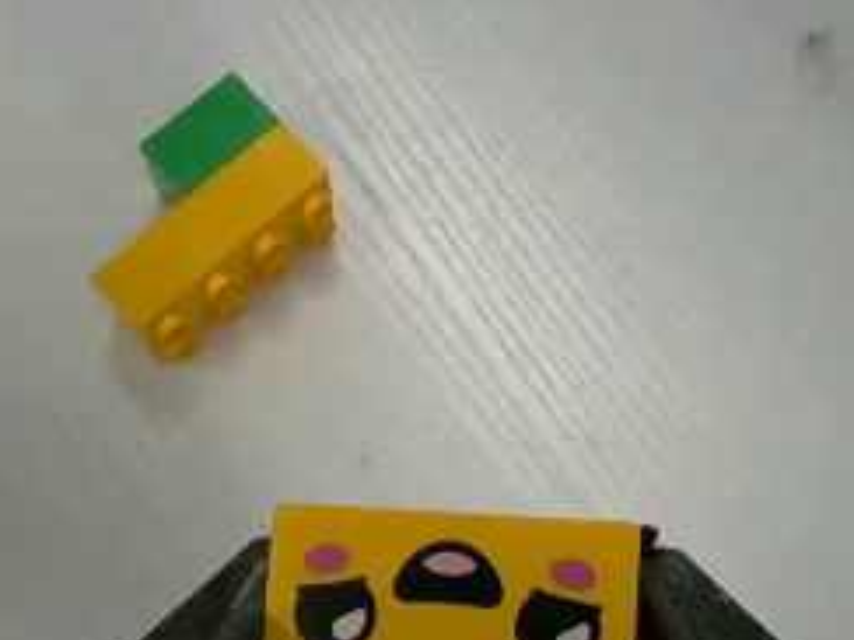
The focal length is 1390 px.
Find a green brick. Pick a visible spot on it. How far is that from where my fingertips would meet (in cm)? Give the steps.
Where the fingertips would meet: at (460, 572), depth: about 14.9 cm
Green brick: at (229, 120), depth: about 35.3 cm
Forward = object depth - fingertip depth = 35.3 - 14.9 = 20.4 cm
Right of the fingertips: about -5.9 cm
Down from the fingertips: about -8.7 cm
Straight-line distance = sqrt(forward^2 + right^2 + down^2) = sqrt(20.4^2 + (-5.9)^2 + (-8.7)^2) = 22.9 cm
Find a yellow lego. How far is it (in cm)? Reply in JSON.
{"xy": [414, 627], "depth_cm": 11.5}
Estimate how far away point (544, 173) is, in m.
0.385
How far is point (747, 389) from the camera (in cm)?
37.0
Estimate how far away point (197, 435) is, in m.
0.360
